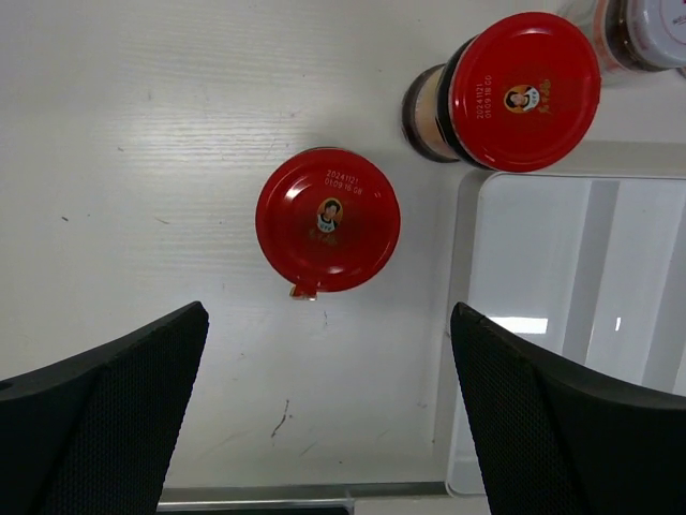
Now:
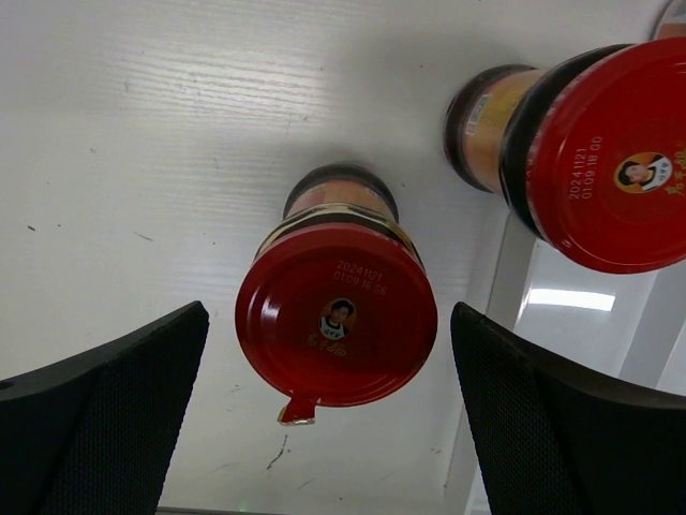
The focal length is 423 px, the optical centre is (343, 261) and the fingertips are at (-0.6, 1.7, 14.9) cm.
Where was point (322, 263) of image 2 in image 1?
[316, 172]
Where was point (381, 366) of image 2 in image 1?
[361, 253]
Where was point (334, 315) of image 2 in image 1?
[327, 213]
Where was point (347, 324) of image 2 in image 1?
[336, 219]
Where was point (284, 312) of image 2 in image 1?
[292, 211]
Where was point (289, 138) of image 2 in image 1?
[281, 132]
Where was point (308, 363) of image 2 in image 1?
[309, 253]
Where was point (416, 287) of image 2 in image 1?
[383, 188]
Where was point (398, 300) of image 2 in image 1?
[370, 199]
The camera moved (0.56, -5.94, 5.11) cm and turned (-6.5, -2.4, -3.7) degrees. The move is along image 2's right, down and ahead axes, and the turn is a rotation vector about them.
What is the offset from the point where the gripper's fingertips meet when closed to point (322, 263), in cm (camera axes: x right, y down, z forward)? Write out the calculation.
Same point in image 1: (316, 172)
Lens distortion: small
Without the rotation = (316, 172) rotated by (6.5, 2.4, 3.7) degrees = (341, 120)
Parallax in y = 120 - 263 = -143 px
Pixels from centre = 120 - 261 = -141 px
Depth = (focal length · move down - pixels from centre · move ahead) / parallax = (423 · (-5.94) - (-141) · 5.11) / (-143) = (-2512.62 - (-720.51)) / (-143) = -1792.11 / (-143) = 12.5 cm
Right of the camera = (x - centre x) · depth / focal length = (322 - 343) · 12.5 / 423 = -0.6 cm
Down from the camera = (y - centre y) · depth / focal length = (263 - 261) · 12.5 / 423 = 0.1 cm
Offset = (right, down, depth) - fingertips = (-0.6, 0.1, 12.5) - (-0.6, 1.7, 14.9) = (0.0, -1.6, -2.4) cm
Between the fingers? no
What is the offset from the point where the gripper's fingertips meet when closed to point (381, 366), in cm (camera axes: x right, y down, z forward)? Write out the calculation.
Same point in image 1: (361, 253)
Lens distortion: small
Without the rotation = (361, 253) rotated by (6.5, 2.4, 3.7) degrees = (381, 206)
Parallax in y = 206 - 366 = -160 px
Pixels from centre = 206 - 261 = -55 px
Depth = (focal length · move down - pixels from centre · move ahead) / parallax = (423 · (-5.94) - (-55) · 5.11) / (-160) = (-2512.62 - (-281.05)) / (-160) = -2231.57 / (-160) = 13.9 cm
Right of the camera = (x - centre x) · depth / focal length = (381 - 343) · 13.9 / 423 = 1.2 cm
Down from the camera = (y - centre y) · depth / focal length = (366 - 261) · 13.9 / 423 = 3.5 cm
Offset = (right, down, depth) - fingertips = (1.2, 3.5, 13.9) - (-0.6, 1.7, 14.9) = (1.8, 1.8, -1.0) cm
Between the fingers? yes
